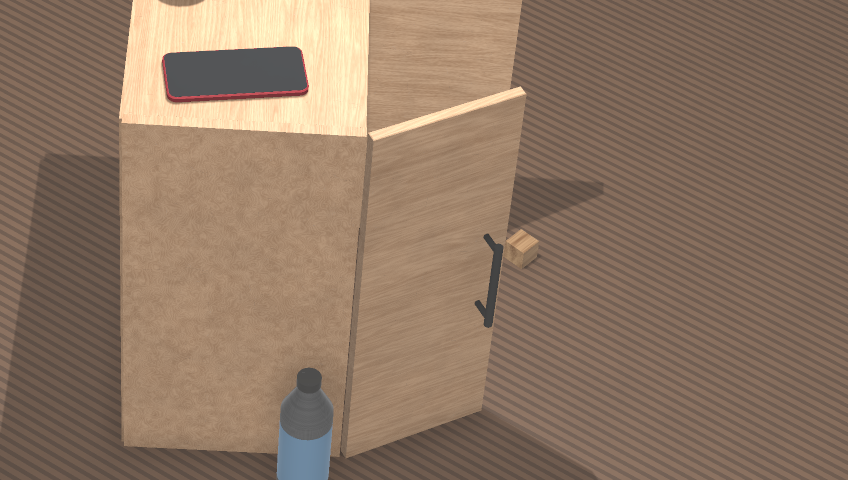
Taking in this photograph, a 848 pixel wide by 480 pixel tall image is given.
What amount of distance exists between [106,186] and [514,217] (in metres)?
0.565

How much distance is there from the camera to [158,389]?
3.251 m

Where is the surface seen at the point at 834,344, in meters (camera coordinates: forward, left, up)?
(3.544, -0.550, -0.140)

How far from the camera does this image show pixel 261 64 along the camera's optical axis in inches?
118.02

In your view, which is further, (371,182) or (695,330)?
(695,330)

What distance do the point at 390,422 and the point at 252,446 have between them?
0.176 m

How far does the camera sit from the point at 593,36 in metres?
3.939

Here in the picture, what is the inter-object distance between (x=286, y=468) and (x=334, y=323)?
21.4 cm

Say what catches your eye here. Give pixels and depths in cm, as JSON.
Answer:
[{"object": "cube", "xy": [521, 249], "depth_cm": 357.6}]

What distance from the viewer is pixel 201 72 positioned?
9.780 ft

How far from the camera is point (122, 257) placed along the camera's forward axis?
121.74 inches

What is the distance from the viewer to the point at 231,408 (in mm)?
3277

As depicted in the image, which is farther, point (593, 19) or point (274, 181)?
point (593, 19)

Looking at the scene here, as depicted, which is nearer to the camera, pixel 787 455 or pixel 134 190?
pixel 134 190

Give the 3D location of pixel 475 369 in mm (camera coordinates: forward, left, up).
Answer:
(3342, -65, -164)

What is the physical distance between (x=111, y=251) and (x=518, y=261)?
0.550 m

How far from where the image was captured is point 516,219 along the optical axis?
12.011 ft

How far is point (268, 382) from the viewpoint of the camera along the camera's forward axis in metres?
3.241
